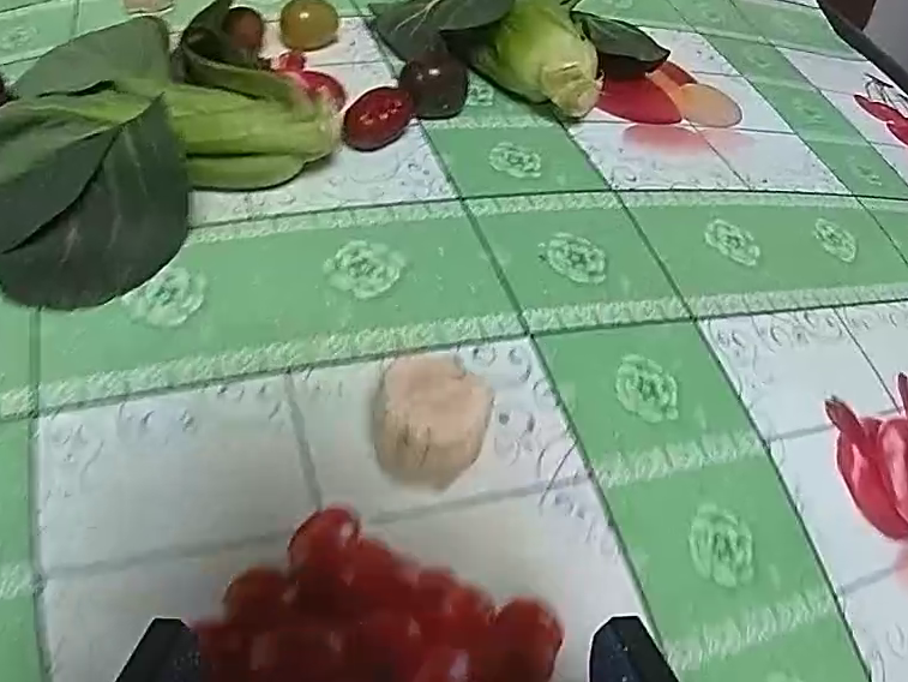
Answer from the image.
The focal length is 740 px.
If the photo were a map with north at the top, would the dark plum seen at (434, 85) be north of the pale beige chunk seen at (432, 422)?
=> Yes.
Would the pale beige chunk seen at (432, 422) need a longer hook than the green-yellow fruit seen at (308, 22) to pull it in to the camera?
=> No.
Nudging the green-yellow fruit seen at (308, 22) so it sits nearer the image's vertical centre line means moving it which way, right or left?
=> Right.
